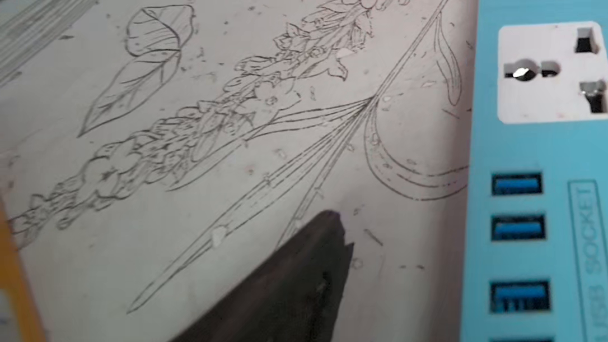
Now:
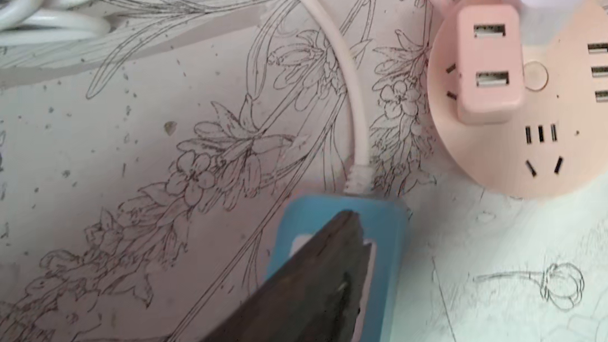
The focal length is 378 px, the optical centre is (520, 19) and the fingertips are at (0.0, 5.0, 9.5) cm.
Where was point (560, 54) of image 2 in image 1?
out of view
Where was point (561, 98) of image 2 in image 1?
out of view
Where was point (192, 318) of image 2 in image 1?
[392, 80]
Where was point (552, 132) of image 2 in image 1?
out of view
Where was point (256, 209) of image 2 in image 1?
out of view
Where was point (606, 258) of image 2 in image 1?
out of view
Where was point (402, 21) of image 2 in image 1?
out of view
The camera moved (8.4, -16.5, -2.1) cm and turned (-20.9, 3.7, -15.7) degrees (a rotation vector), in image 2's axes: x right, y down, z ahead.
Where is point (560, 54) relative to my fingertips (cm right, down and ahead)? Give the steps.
In image 1: out of view, so can't triangulate
Depth: about 19.6 cm
Right of the camera = (x - centre x) * depth / focal length = (560 - 520) * 19.6 / 378 = 2.1 cm
Down from the camera = (y - centre y) * depth / focal length = (54 - 19) * 19.6 / 378 = 1.8 cm
Offset = (right, down, depth) - fingertips = (2.1, 1.8, 19.6) - (0.0, 5.0, 9.5) = (2.1, -3.2, 10.1) cm
Between the fingers? no
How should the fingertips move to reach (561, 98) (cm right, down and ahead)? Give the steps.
In image 1: out of view, so can't triangulate
Depth: about 18.9 cm
Right of the camera: about 2.1 cm
Down from the camera: about 3.7 cm
Offset = (right, down, depth) - fingertips = (2.1, 3.7, 18.9) - (0.0, 5.0, 9.5) = (2.1, -1.3, 9.4) cm
Between the fingers? no
